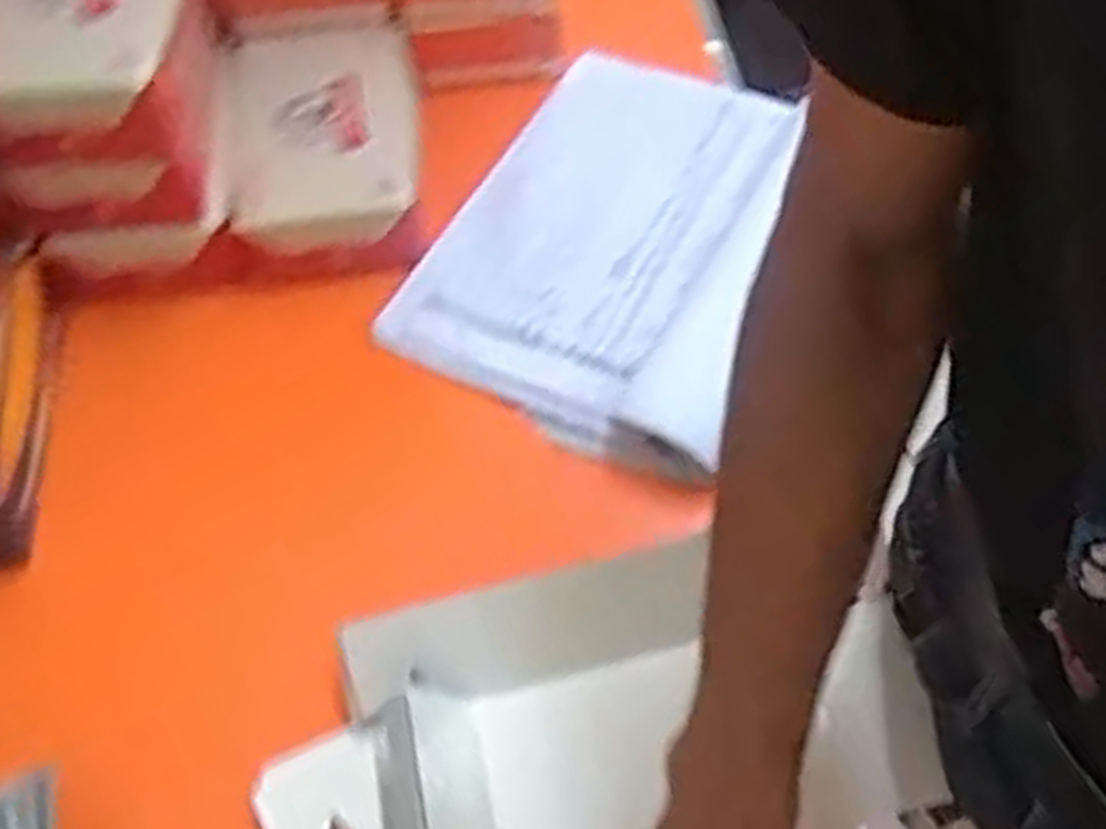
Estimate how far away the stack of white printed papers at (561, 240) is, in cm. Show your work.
Edge pixels: (643, 63), (548, 433)
True span: about 25.3 cm
Span in pixels = sqrt((643 - 548)^2 + (433 - 63)^2) = 382 px
Focal length: about 1220 px
Distance from the camera = focal length * true span / span in pixels = 1220 * 25.3 / 382 = 80.8 cm
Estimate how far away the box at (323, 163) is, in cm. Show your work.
Edge pixels: (323, 28), (323, 271)
True span: about 16.5 cm
Span in pixels = 271 - 28 = 243 px
Distance from the camera = focal length * true span / span in pixels = 1220 * 16.5 / 243 = 82.8 cm
